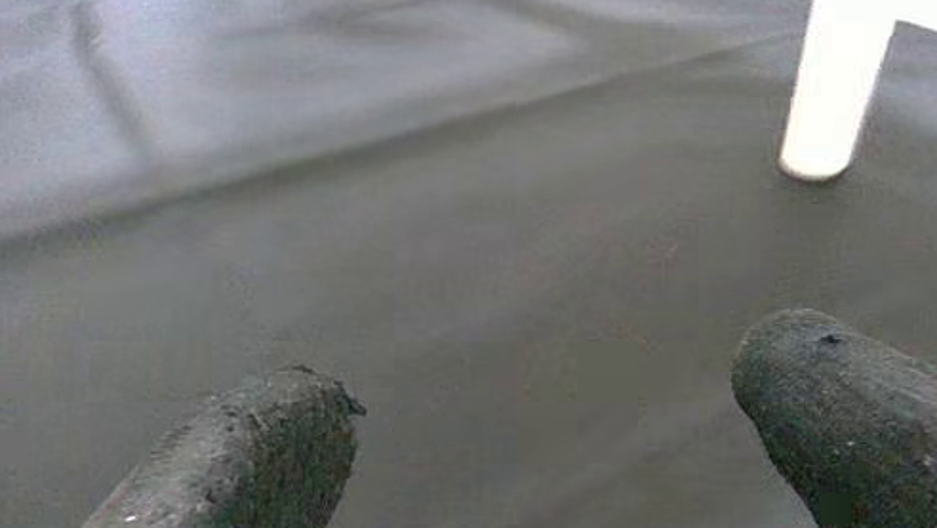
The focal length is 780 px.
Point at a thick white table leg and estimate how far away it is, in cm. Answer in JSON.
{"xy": [848, 35], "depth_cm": 29.4}
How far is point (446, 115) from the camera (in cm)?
37.8
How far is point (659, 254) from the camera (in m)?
0.29
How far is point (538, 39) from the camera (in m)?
0.46
